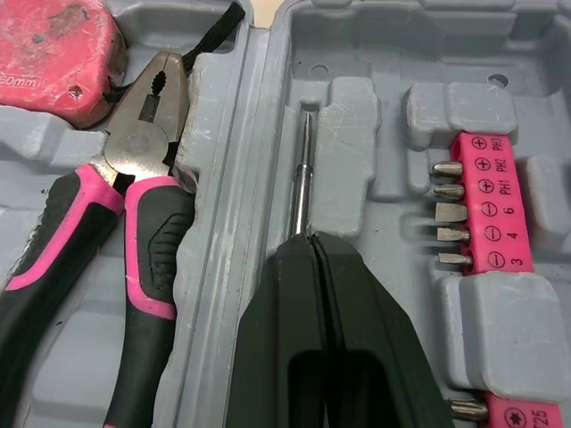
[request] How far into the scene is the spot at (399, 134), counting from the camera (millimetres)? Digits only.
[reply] 126
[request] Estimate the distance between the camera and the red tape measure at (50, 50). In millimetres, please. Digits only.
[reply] 131
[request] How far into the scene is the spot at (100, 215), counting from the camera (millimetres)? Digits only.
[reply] 110
